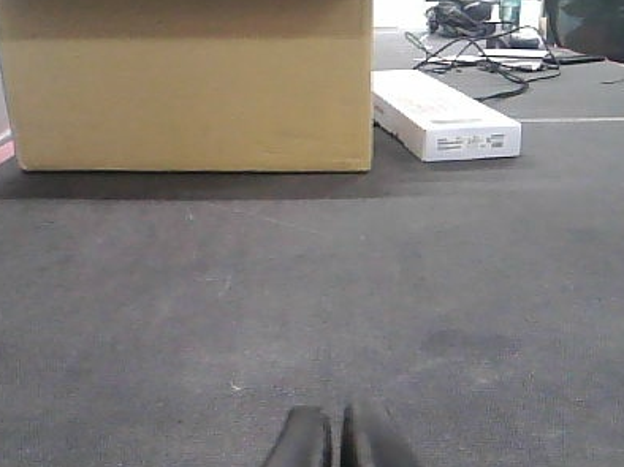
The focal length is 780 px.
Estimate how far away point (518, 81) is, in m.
1.748
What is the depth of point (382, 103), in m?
1.259
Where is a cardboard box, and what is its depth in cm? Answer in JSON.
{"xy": [219, 70], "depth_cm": 94.6}
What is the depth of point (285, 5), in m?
0.910
